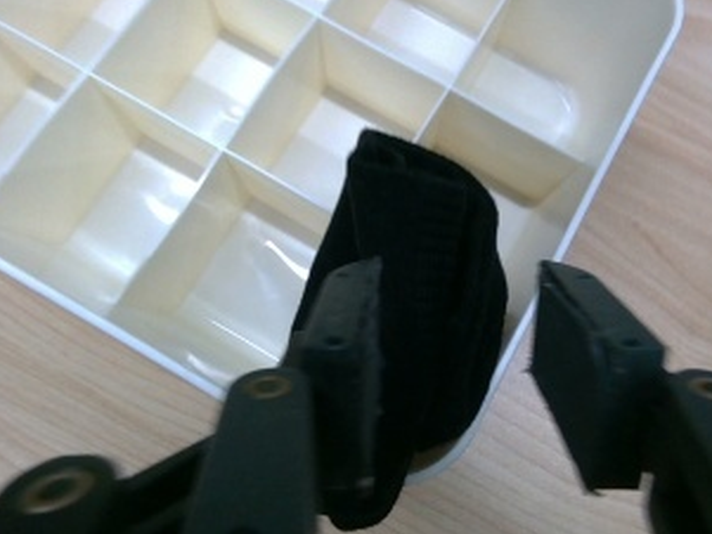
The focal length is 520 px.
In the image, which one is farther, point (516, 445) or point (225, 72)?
point (225, 72)

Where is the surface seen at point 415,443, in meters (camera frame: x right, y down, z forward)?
(0.016, 0.046, 0.133)

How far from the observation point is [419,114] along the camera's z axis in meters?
0.217

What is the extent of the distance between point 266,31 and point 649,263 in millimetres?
200

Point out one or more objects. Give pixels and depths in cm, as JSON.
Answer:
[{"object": "black folded cloth", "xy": [422, 294], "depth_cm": 12.3}]

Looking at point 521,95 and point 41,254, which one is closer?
point 41,254

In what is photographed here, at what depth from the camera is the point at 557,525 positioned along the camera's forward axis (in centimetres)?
20.1

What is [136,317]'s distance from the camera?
0.594 ft

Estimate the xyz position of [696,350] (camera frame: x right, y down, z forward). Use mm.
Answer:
(152, 37, 213)

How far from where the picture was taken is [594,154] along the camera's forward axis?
0.170m

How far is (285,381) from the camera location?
2.85 inches

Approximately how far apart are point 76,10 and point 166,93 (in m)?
0.059

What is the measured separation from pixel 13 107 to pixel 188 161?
8.3 cm

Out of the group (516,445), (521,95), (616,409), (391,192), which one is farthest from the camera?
(521,95)

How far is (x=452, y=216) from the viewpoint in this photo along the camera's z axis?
13.5cm

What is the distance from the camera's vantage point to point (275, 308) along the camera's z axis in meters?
0.223

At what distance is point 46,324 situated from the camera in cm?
22.8

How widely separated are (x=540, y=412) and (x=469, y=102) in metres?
0.130
